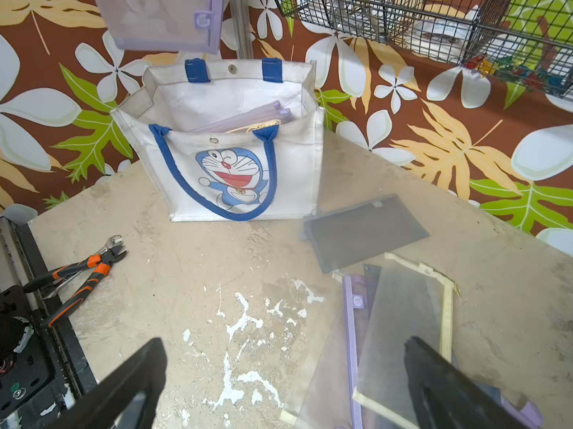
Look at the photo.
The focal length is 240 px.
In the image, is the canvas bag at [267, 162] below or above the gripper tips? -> above
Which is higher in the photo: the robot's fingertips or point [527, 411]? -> the robot's fingertips
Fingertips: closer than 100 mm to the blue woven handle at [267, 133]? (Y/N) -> N
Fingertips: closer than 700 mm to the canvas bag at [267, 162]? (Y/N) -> Y
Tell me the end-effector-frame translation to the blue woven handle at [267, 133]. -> 25 mm to the left / 33 mm up / 277 mm forward
